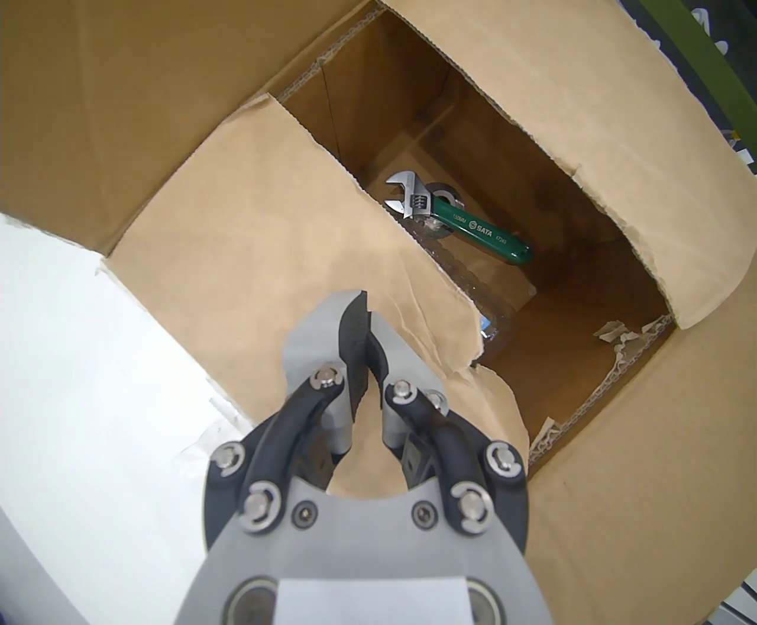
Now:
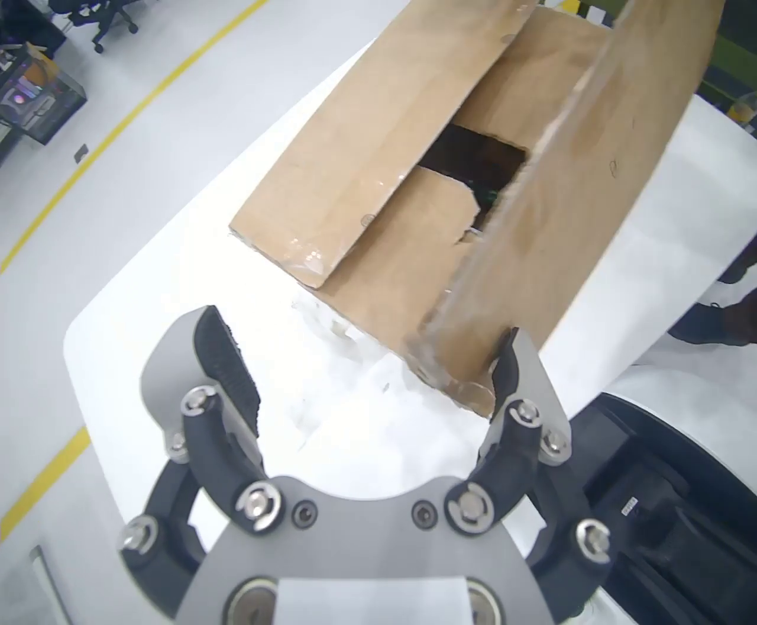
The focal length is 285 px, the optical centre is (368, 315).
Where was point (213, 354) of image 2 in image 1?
on the gripper
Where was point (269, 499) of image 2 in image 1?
on the gripper
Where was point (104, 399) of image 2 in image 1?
out of view
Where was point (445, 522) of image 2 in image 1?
on the gripper
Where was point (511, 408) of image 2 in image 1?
on the gripper
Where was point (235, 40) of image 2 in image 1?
out of view
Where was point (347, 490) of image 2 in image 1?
hidden
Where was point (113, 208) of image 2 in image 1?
out of view
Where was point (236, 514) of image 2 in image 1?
on the gripper
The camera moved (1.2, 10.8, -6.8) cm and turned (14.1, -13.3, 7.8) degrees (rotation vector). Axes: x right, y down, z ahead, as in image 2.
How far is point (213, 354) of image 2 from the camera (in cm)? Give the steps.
In image 1: it moves with the camera, so can't triangulate
Depth by eye ~ 9.5 cm
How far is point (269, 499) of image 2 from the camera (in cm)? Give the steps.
In image 1: it moves with the camera, so can't triangulate
Depth by eye ~ 5.9 cm
